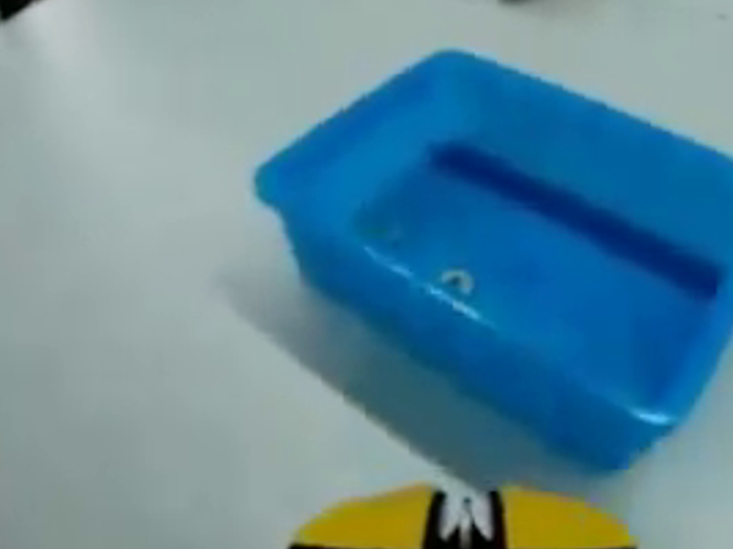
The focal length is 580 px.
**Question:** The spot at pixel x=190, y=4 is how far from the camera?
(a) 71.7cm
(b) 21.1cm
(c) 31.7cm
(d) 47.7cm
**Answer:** (d)

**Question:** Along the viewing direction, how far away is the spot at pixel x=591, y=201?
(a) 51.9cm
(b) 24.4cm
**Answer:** (b)

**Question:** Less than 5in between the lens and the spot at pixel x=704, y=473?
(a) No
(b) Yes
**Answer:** (a)

